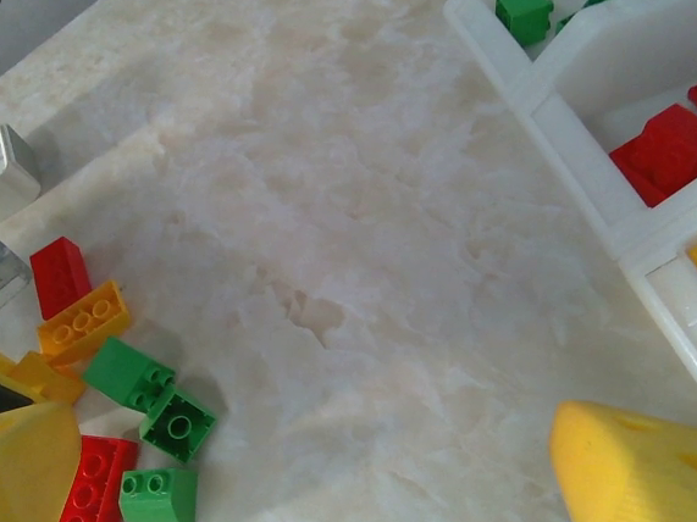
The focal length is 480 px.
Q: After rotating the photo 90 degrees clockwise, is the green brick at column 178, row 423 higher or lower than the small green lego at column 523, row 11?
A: Higher.
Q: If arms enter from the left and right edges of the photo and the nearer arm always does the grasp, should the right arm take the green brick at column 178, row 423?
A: No.
